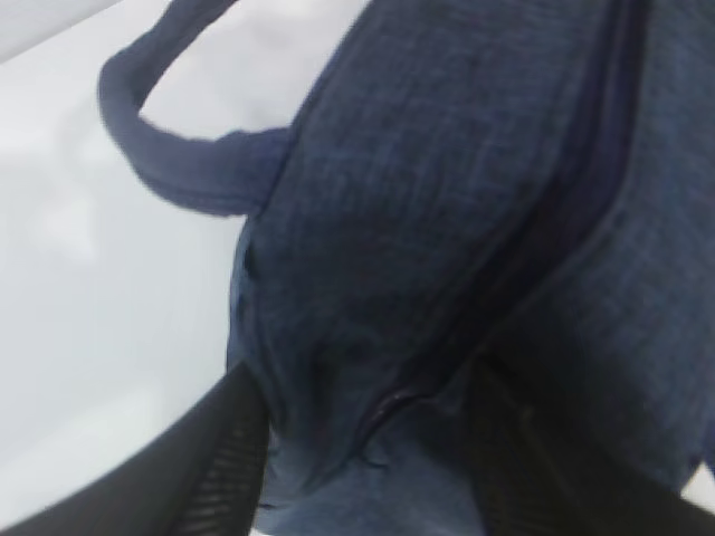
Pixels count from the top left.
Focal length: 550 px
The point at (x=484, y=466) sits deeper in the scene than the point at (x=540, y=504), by 0.028m.
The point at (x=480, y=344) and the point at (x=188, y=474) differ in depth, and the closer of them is the point at (x=188, y=474).
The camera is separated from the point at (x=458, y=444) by 0.114m.
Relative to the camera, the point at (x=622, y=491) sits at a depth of 0.069m.
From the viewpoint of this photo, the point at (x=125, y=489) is 0.071m away.
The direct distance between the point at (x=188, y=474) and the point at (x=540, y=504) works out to 0.047m.
